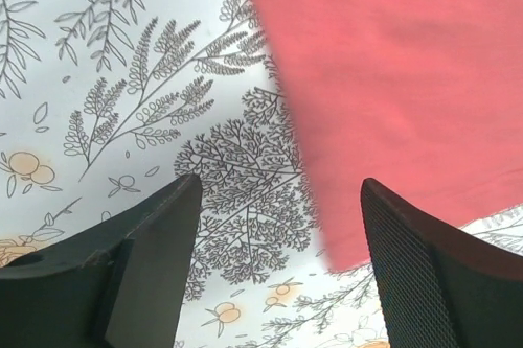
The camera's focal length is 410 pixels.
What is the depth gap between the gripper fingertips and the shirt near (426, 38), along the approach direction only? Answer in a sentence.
The fingertips would draw even with the shirt near (426, 38) after a forward move of 50 millimeters.
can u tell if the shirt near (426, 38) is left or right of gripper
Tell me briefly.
The shirt near (426, 38) lies to the gripper's right.
